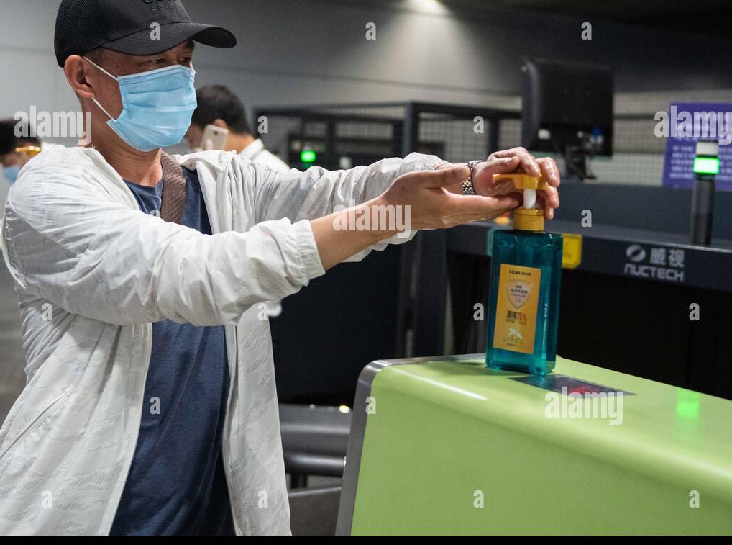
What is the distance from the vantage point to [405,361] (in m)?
1.00

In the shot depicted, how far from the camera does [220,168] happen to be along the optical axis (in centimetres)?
125

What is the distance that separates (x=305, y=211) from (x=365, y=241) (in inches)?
15.6

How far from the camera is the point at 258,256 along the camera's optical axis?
2.90 ft

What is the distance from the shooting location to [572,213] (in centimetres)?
315

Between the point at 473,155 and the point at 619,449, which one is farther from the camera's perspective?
the point at 473,155

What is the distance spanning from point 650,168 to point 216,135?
5.72 meters

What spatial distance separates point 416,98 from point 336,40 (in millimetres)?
987

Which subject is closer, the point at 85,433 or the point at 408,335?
the point at 85,433

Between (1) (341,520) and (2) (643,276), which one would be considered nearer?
(1) (341,520)

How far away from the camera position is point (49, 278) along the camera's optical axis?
100cm

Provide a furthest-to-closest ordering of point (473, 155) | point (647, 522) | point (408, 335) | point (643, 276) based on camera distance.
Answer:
point (473, 155)
point (408, 335)
point (643, 276)
point (647, 522)

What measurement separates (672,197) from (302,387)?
195 cm

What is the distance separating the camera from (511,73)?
8993 mm

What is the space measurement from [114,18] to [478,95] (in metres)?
8.06

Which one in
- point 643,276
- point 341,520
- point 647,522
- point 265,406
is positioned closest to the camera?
point 647,522

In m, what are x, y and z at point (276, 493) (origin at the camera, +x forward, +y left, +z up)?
(1.21, 0.12, -0.30)

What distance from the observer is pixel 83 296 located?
3.18ft

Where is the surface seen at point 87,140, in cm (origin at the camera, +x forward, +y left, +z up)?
(122, 39, 18)

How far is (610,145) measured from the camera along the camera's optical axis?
3611mm

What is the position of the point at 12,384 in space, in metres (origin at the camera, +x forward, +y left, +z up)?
(2.54, 1.01, -0.32)

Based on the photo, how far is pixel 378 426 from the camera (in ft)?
3.15

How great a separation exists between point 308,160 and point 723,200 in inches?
116
